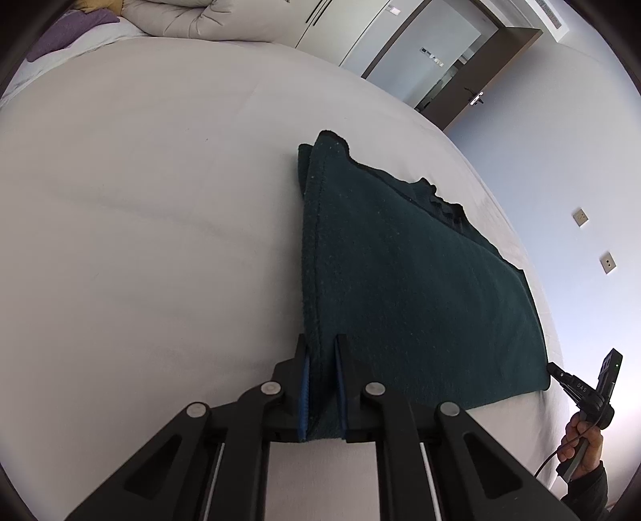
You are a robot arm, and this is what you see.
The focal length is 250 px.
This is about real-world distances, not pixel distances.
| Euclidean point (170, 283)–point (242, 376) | 57 millimetres. |
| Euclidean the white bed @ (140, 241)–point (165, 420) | 92 millimetres. |
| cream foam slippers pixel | No cream foam slippers visible. |
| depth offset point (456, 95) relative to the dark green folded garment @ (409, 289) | 1212 millimetres. |
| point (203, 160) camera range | 157 millimetres. |
